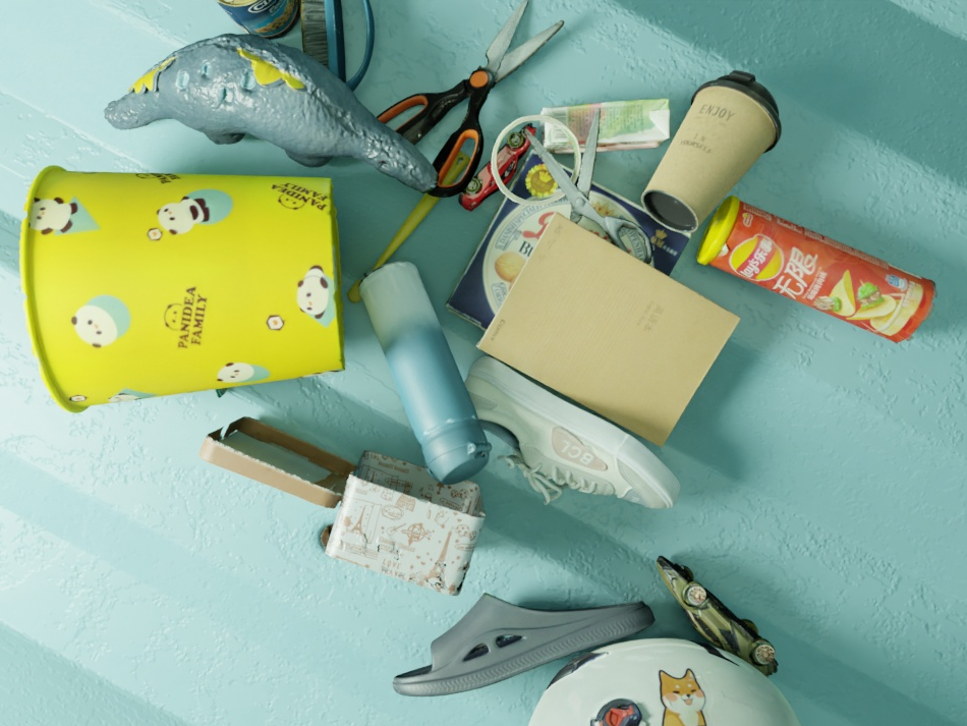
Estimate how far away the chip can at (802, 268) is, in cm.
91.4
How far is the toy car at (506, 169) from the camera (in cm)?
93.3
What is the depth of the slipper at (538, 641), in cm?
93.9
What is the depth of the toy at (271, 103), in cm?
89.4
